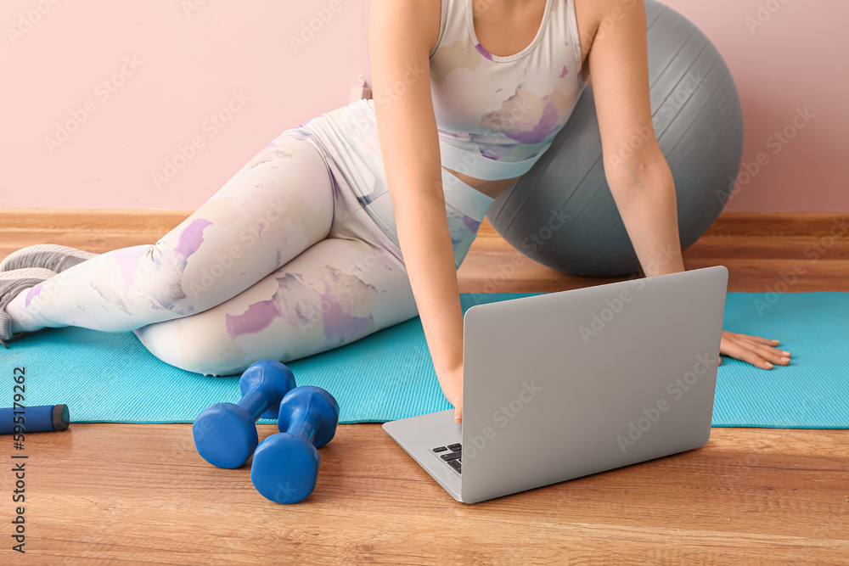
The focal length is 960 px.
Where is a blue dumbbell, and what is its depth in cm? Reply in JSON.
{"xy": [295, 445], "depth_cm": 102.0}
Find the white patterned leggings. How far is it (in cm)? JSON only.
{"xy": [255, 268], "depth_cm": 134.6}
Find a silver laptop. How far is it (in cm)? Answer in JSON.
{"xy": [576, 385], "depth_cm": 102.1}
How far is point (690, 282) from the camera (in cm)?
104.4
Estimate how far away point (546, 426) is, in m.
1.022
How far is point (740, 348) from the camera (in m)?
1.347
